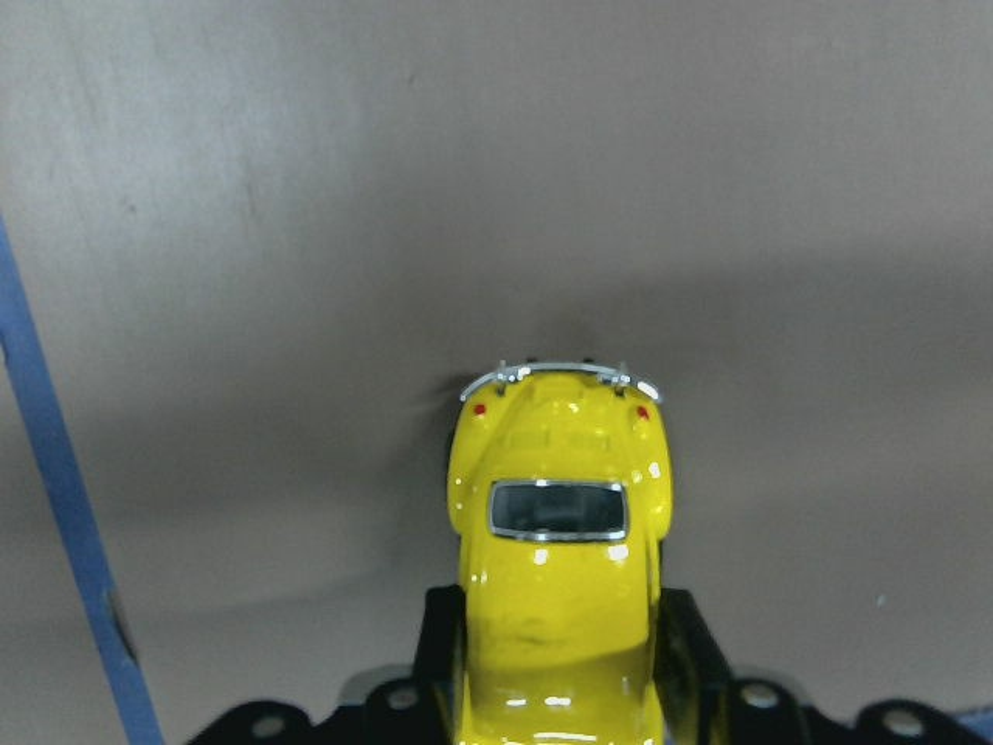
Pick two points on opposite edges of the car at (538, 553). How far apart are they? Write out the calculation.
Actual size ≈ 3.8 cm
Opposite edges: (460, 553), (660, 553)
Apparent size = 660 − 460 = 200 px
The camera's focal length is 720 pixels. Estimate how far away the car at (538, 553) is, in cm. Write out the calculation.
Depth = focal length × actual size / apparent size = 720 × 3.8 / 200 = 13.7 cm
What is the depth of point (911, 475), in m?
0.168
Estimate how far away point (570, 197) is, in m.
0.157
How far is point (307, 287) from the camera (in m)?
0.165
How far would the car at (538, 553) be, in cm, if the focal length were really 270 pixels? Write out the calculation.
Depth = focal length × actual size / apparent size = 270 × 3.8 / 200 = 5.1 cm
